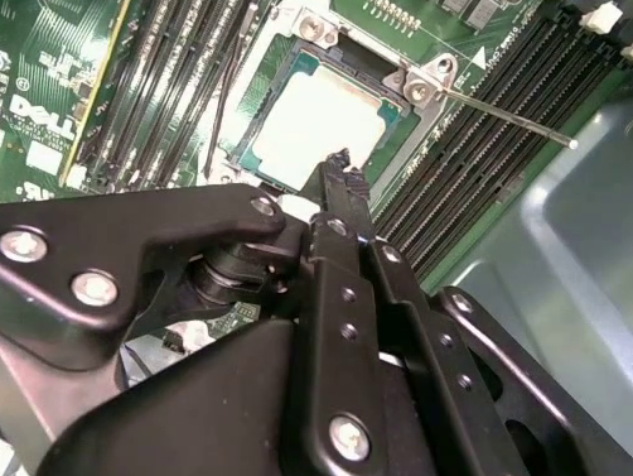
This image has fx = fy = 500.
What's nearer the camera in this picture, pixel (378, 9) or pixel (515, 159)?
=> Looking at pixel (378, 9) and pixel (515, 159), the camera sits closer to pixel (378, 9).
Find the real distance, not the image one, between pixel (515, 159) and pixel (378, 9).
=> Taking depth into account, pixel (515, 159) and pixel (378, 9) are 3.3 inches apart.
Please determine how far apart pixel (121, 32) and pixel (115, 297) are.
=> Straight-line distance, pixel (121, 32) to pixel (115, 297): 4.5 inches.
Pixel (115, 297) or pixel (121, 32), farther from camera?
=> Looking at pixel (115, 297) and pixel (121, 32), the one further back is pixel (121, 32).
